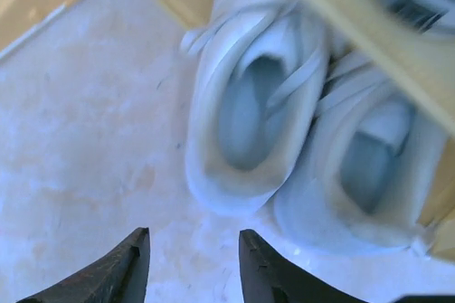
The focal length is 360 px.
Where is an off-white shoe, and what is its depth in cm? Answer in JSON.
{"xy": [263, 61], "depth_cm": 21.9}
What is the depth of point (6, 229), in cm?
30.5
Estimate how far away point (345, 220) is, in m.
0.200
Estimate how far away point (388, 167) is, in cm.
23.3
